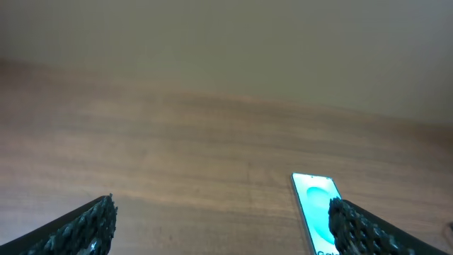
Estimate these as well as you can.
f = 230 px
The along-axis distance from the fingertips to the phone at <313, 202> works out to 16.7 cm.
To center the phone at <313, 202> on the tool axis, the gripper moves 11.9 cm right and 15.7 cm down.
